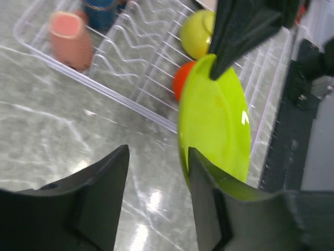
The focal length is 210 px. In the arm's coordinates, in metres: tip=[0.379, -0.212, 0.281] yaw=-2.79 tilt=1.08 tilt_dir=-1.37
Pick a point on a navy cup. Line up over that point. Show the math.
Navy cup: at (102, 10)
Going straight down, the gripper lands at: (125, 158)
Error right in the image: about -0.061 m
Error up in the image: about 0.247 m
Image right, in the arm's axes = (cos(yaw), sin(yaw)) = (cos(-2.79), sin(-2.79)) = (-0.939, -0.344)
Image up, in the arm's axes = (-sin(yaw), cos(yaw)) = (0.344, -0.939)
Move = error right * image right + error up * image up = -0.061 * (-0.939, -0.344) + 0.247 * (0.344, -0.939) = (0.142, -0.211) m
New position = tip + move = (0.379, -0.212) + (0.142, -0.211) = (0.521, -0.423) m
Distance to move = sqrt(0.142^2 + (-0.211)^2) = 0.254 m
Lined up already (within 0.02 m)? 0.254 >= 0.02, so no
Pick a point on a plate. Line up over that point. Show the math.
Plate: at (216, 115)
Going straight down, the gripper lands at: (125, 158)
Error right in the image: about 0.077 m
Error up in the image: about 0.043 m
Image right, in the arm's axes = (cos(yaw), sin(yaw)) = (cos(-2.79), sin(-2.79)) = (-0.939, -0.344)
Image up, in the arm's axes = (-sin(yaw), cos(yaw)) = (0.344, -0.939)
Move = error right * image right + error up * image up = 0.077 * (-0.939, -0.344) + 0.043 * (0.344, -0.939) = (-0.058, -0.067) m
New position = tip + move = (0.379, -0.212) + (-0.058, -0.067) = (0.321, -0.279) m
Distance to move = sqrt((-0.058)^2 + (-0.067)^2) = 0.089 m
Lined up already (within 0.02 m)? 0.089 >= 0.02, so no
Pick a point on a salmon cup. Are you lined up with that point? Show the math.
Salmon cup: at (70, 47)
Going straight down, the gripper lands at: (125, 158)
Error right in the image: about -0.099 m
Error up in the image: about 0.161 m
Image right, in the arm's axes = (cos(yaw), sin(yaw)) = (cos(-2.79), sin(-2.79)) = (-0.939, -0.344)
Image up, in the arm's axes = (-sin(yaw), cos(yaw)) = (0.344, -0.939)
Move = error right * image right + error up * image up = -0.099 * (-0.939, -0.344) + 0.161 * (0.344, -0.939) = (0.148, -0.117) m
New position = tip + move = (0.379, -0.212) + (0.148, -0.117) = (0.527, -0.329) m
Distance to move = sqrt(0.148^2 + (-0.117)^2) = 0.189 m
Lined up (within 0.02 m)? 0.189 >= 0.02, so no
